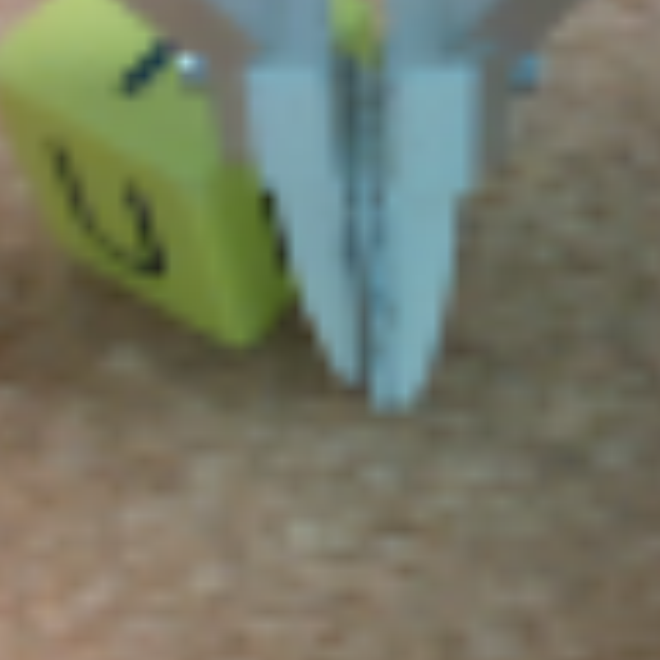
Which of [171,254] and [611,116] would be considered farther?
[611,116]

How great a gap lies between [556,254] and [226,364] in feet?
0.153

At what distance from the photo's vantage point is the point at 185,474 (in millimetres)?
180

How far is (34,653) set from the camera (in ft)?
0.557

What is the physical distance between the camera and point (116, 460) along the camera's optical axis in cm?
18.2

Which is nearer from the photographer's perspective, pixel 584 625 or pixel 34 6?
pixel 584 625

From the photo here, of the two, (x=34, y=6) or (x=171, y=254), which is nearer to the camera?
(x=171, y=254)

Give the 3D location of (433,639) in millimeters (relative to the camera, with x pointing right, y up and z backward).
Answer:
(12, -36, -166)

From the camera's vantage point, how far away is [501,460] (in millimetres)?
178

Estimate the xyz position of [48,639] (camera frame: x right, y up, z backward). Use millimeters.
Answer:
(-32, -36, -170)

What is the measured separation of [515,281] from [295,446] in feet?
0.123

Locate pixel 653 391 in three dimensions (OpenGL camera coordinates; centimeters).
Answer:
(4.1, -0.8, -18.1)

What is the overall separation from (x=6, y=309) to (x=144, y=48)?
0.048 m

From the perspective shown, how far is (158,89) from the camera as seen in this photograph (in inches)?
6.33

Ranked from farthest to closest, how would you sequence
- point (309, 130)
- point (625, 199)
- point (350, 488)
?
point (625, 199)
point (350, 488)
point (309, 130)

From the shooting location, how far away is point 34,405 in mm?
187

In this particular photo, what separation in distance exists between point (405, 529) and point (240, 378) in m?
0.030

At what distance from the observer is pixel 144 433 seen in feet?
0.602

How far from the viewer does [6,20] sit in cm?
22.4

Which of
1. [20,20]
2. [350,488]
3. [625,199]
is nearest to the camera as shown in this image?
[350,488]

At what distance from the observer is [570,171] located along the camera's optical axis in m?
0.201

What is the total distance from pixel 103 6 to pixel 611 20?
0.276 feet
